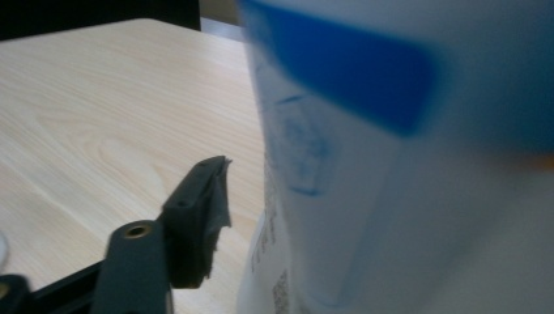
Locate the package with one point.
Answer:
[392, 162]

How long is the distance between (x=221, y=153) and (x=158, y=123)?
89 millimetres

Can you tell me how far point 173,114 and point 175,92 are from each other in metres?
0.057

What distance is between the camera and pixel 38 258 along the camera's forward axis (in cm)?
17.5

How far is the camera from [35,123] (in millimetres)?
293

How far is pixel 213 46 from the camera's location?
50.0 cm

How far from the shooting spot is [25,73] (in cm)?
37.4

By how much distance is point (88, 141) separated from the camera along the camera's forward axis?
10.79 inches

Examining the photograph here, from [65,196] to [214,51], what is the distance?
13.39 inches

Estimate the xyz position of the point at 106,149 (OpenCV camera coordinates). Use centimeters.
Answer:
(-16.0, -0.8, 26.6)

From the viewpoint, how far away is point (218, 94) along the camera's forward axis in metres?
0.362

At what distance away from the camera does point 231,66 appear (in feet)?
1.435

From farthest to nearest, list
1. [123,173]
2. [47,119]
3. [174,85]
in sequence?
[174,85]
[47,119]
[123,173]

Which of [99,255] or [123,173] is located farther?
[123,173]

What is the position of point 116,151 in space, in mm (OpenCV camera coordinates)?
(-149, -6, 264)

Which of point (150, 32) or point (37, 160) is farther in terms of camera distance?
point (150, 32)

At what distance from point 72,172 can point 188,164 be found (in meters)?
0.097

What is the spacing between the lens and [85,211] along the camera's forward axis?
0.681ft
